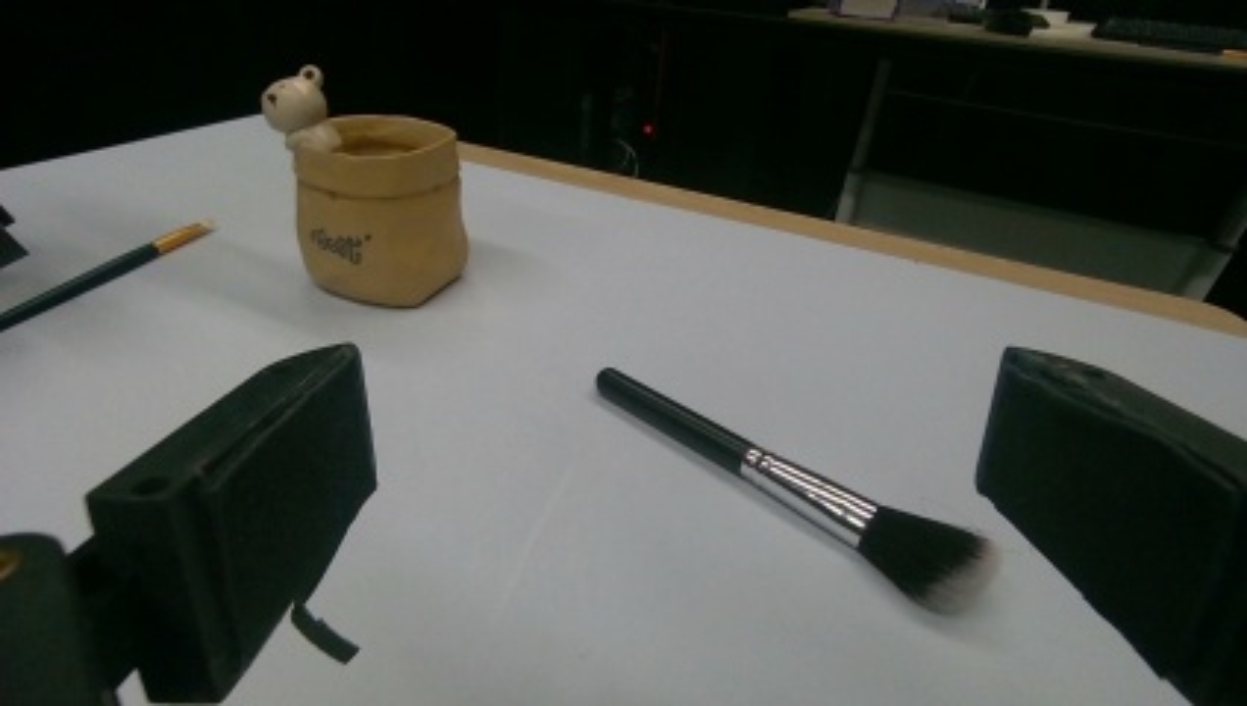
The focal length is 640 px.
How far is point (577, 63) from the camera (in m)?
1.566
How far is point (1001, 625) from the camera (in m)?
0.185
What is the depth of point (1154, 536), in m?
0.065
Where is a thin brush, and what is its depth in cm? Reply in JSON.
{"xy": [104, 272], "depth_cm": 33.1}
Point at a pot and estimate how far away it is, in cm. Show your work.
Position in the image: (380, 216)
Edges: (294, 205), (459, 161)
Span in the image = sqrt((459 - 294)^2 + (205 - 161)^2) = 171 px
True span ≈ 8.2 cm
Depth = focal length * true span / span in the image = 640 * 8.2 / 171 = 30.7 cm
